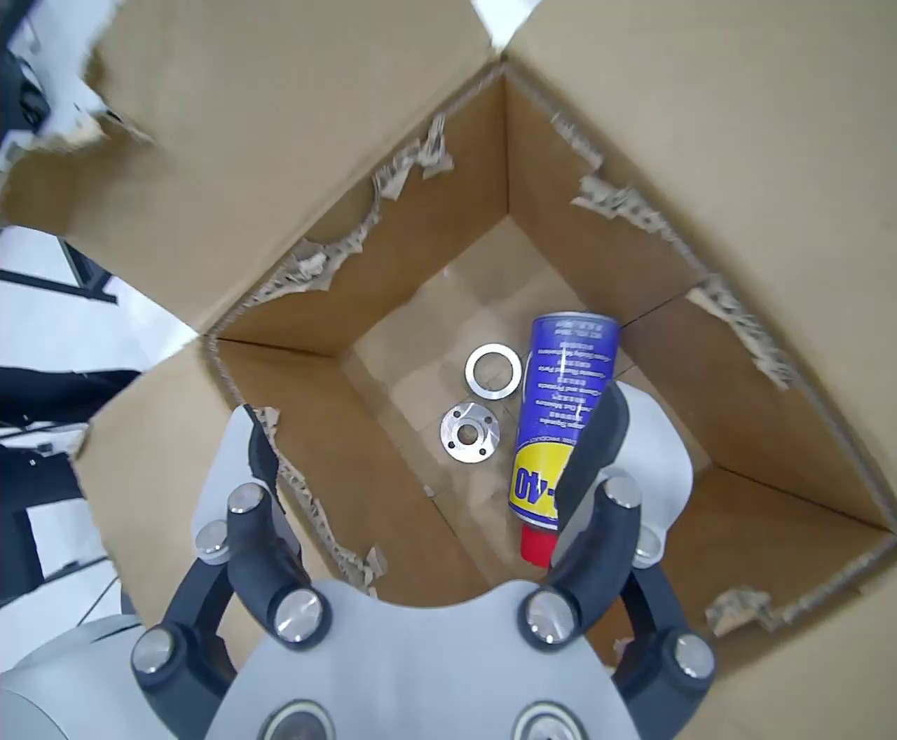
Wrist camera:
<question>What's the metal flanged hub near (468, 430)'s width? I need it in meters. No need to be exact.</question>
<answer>0.05 m.</answer>
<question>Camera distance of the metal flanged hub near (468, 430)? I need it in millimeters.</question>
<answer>320 mm.</answer>
